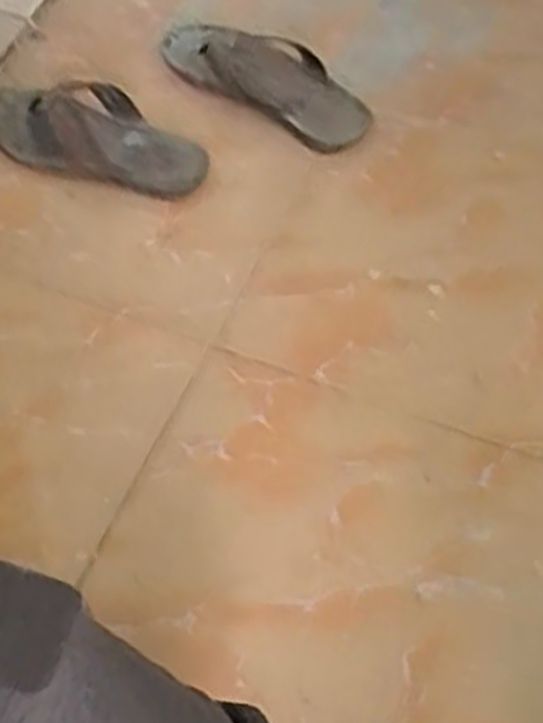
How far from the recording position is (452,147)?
3.695ft

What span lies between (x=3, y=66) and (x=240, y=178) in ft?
1.030

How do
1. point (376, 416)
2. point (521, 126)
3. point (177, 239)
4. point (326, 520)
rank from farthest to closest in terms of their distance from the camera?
point (521, 126) → point (177, 239) → point (376, 416) → point (326, 520)

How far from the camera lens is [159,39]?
121.6 cm

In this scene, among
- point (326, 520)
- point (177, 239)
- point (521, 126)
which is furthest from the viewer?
point (521, 126)

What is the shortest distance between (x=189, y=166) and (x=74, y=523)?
45.9 centimetres

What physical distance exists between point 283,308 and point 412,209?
0.207 meters

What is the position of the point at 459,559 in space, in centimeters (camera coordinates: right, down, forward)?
(16.2, 17.2, 78.9)

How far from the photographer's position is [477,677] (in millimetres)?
727

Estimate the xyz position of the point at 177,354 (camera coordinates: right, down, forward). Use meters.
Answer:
(-0.095, -0.005, 0.917)

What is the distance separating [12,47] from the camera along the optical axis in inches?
45.41

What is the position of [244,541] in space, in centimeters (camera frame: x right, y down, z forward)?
(-2.3, 15.8, 78.5)

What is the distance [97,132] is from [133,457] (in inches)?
16.67

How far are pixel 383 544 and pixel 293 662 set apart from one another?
13.3cm

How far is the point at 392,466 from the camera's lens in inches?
33.28

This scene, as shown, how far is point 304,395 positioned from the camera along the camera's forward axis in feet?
2.946

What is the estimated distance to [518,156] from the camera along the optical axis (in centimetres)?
110.0

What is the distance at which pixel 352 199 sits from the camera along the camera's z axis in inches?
42.51

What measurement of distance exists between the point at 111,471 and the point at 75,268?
10.36 inches

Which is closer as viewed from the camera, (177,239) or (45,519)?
(45,519)

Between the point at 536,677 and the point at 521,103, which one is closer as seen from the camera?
the point at 536,677

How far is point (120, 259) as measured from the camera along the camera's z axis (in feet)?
3.267
